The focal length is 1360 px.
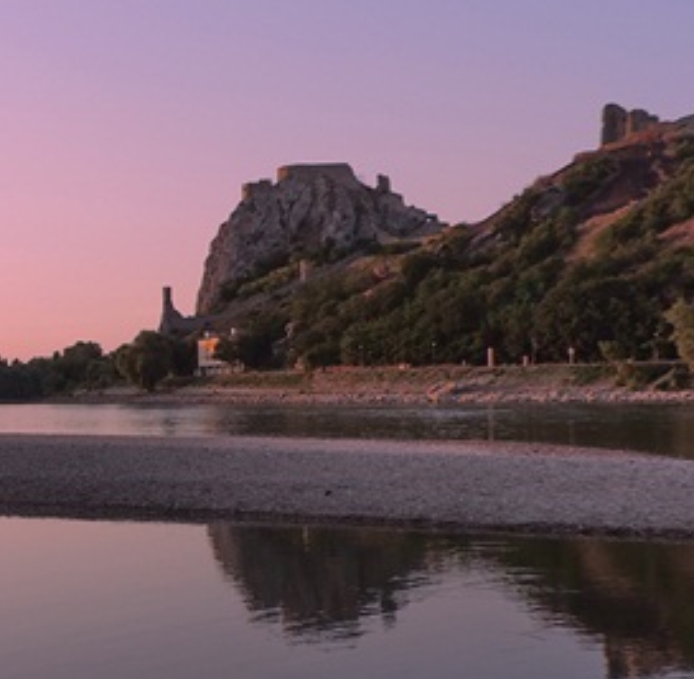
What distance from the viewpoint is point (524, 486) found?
41.4m

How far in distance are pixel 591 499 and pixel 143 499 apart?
13714 mm

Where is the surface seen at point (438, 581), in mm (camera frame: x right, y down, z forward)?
(1804, 4815, 26918)

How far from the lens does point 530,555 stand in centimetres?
3053

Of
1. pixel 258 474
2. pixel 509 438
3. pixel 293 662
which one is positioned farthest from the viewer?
pixel 509 438

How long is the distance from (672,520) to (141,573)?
45.6ft

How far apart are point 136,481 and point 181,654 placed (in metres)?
25.6

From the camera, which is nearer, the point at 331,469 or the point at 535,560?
the point at 535,560

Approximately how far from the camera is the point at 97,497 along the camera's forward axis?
141ft

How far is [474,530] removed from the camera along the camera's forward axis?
116 feet

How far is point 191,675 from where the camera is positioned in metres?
18.7

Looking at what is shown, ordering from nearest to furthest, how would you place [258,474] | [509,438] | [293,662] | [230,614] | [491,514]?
[293,662] < [230,614] < [491,514] < [258,474] < [509,438]

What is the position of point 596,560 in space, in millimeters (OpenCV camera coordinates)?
(5370, 4820, 29640)

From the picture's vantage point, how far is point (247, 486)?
43.7 m

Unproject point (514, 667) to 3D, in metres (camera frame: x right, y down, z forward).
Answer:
(2.33, 4.59, 18.95)

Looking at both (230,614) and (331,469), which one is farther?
(331,469)

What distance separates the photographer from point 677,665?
19228 mm

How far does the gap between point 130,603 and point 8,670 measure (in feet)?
18.2

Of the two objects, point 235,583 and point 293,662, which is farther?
point 235,583

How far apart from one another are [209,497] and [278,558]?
37.4 feet

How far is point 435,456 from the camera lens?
2064 inches

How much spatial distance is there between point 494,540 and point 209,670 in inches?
606

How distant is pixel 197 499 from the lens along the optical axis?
41781mm
